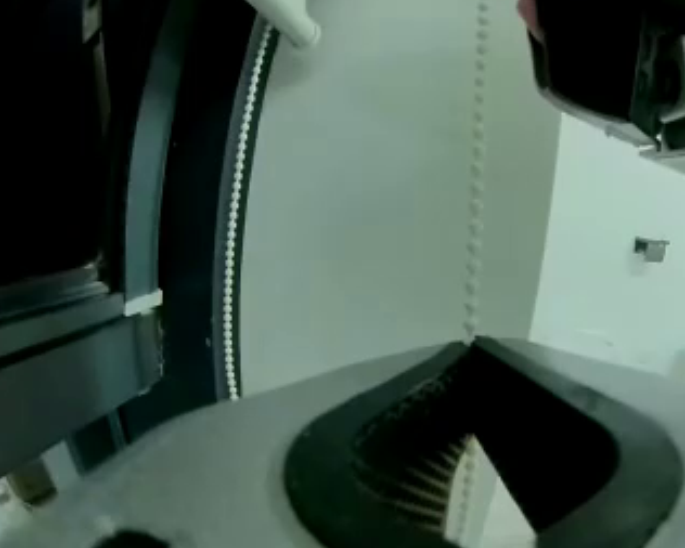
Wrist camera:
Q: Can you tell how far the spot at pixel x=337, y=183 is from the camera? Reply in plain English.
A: 0.236 metres.
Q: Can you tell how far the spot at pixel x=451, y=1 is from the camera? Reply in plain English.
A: 0.175 metres.
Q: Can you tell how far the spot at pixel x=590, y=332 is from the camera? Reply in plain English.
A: 1.466 metres.
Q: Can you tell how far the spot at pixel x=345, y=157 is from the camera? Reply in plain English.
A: 0.229 metres.
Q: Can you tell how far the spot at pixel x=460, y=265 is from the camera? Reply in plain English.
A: 0.219 metres.
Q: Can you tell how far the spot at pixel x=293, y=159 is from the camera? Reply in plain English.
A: 0.243 metres.
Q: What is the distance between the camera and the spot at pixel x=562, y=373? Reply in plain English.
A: About 0.075 metres.
